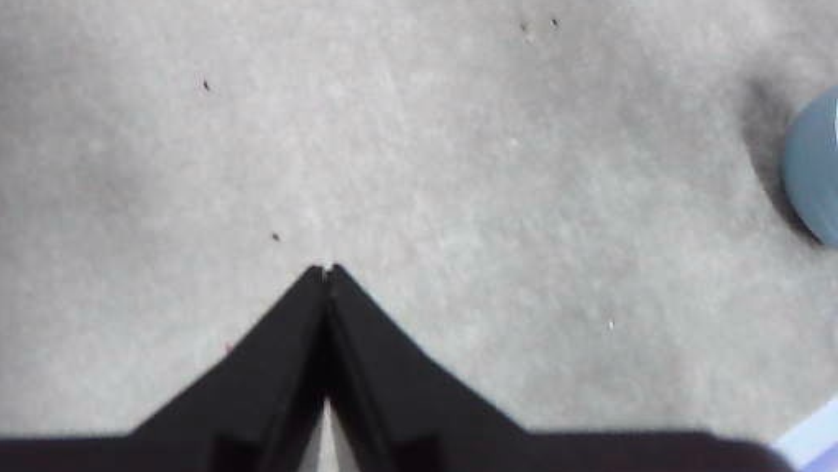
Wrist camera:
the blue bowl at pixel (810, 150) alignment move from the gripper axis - 284 mm to the right, 89 mm down
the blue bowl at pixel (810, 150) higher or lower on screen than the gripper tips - higher
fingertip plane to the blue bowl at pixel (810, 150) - 305 mm
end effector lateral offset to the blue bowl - 284 mm to the right
